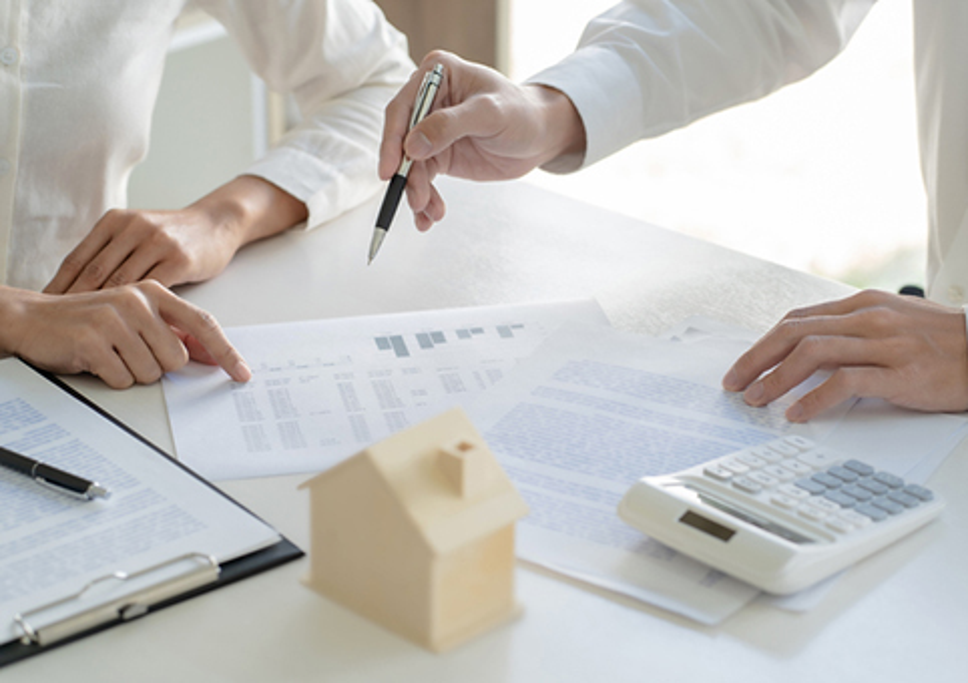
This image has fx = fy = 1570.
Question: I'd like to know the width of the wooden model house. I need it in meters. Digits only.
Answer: 0.104

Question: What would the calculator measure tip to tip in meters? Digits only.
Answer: 0.168

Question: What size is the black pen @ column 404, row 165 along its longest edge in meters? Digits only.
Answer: 0.149

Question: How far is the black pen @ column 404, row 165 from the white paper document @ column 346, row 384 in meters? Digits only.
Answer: 0.202

